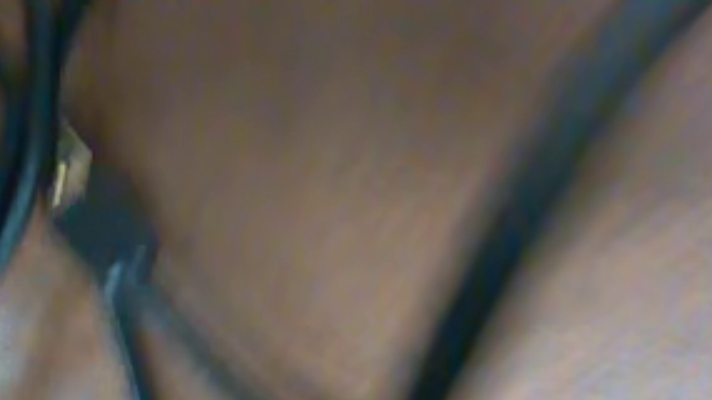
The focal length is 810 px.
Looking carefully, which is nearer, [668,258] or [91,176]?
[668,258]

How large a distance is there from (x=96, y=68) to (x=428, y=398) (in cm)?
9.9

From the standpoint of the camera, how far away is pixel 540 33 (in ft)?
0.52

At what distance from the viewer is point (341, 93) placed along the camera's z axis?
0.16 meters

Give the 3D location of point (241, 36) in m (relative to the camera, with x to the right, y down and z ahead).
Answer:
(-0.024, -0.033, 0.168)

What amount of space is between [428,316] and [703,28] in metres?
0.07

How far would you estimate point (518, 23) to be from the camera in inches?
6.23

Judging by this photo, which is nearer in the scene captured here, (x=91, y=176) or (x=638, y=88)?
(x=638, y=88)

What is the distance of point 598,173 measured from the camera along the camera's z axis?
6.16 inches

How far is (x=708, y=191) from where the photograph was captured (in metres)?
0.15

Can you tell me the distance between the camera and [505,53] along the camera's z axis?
0.16 meters

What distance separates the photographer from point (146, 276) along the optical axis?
17.3cm

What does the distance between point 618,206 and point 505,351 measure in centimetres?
3.3

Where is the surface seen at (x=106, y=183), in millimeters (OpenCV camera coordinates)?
(-55, -4, 174)

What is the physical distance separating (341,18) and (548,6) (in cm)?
3.7

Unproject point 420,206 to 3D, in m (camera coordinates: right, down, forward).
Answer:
(0.012, 0.002, 0.162)

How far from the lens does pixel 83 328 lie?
0.18m

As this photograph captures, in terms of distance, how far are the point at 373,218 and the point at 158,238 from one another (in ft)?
0.15

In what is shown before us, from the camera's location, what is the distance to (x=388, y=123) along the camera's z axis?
163 mm

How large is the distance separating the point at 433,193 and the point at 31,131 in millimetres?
90
